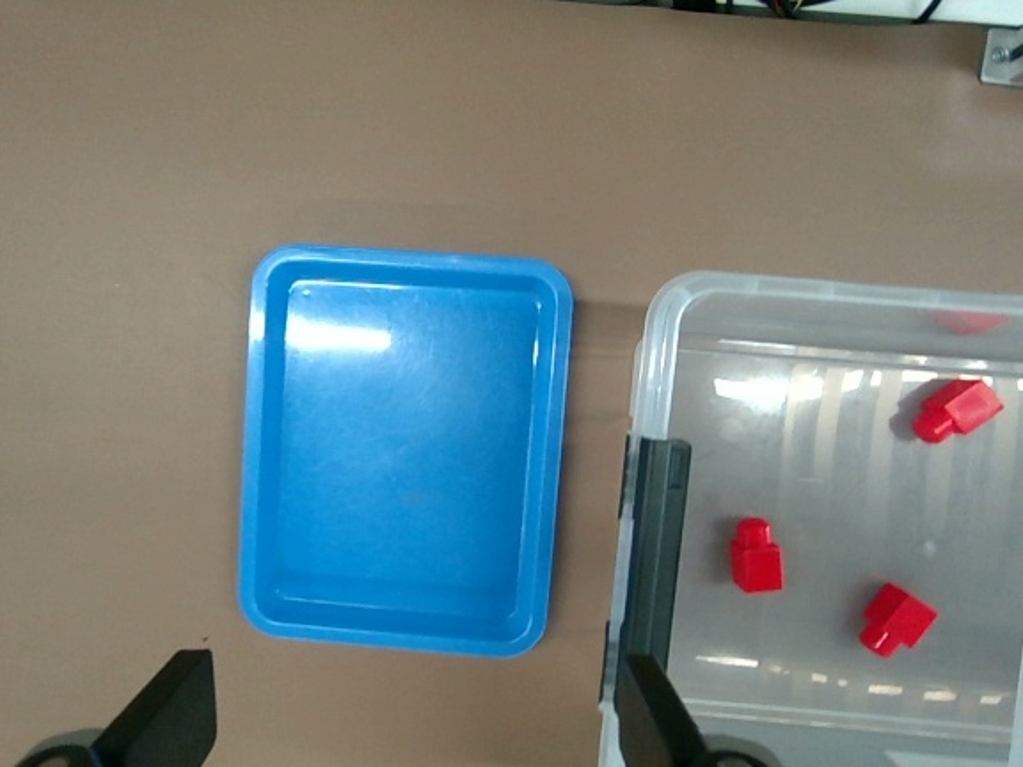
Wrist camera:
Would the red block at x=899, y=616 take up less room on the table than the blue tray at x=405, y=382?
yes

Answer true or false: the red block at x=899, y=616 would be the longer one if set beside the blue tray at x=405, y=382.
false

